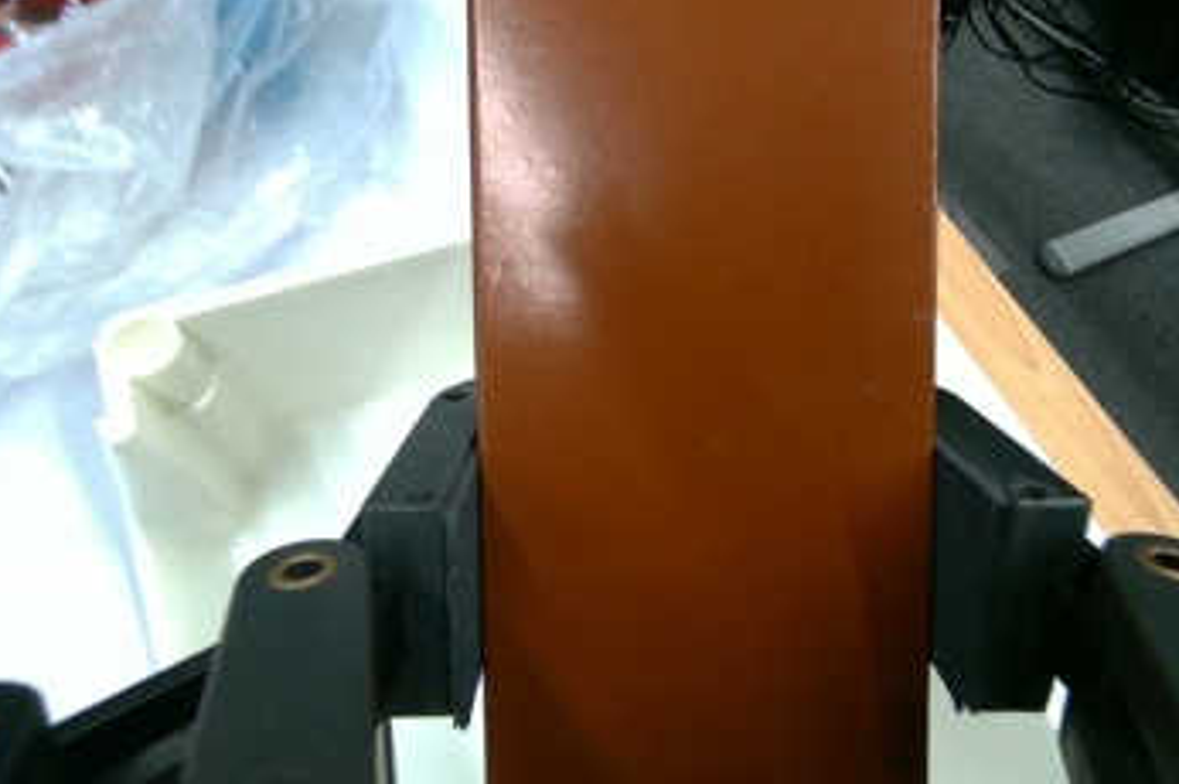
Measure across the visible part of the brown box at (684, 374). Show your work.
True size ≈ 4.9 cm
Endpoints: (478, 374), (931, 374)
Size in the image = 931 - 478 = 453 px
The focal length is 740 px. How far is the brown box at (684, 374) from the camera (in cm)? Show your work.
Distance from the camera = focal length · true size / size in the image = 740 · 4.9 / 453 = 8.0 cm
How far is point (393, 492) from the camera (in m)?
0.071
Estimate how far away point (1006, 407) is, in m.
0.332
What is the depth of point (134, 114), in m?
0.186
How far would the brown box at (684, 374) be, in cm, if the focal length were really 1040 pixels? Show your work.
Distance from the camera = focal length · true size / size in the image = 1040 · 4.9 / 453 = 11.2 cm
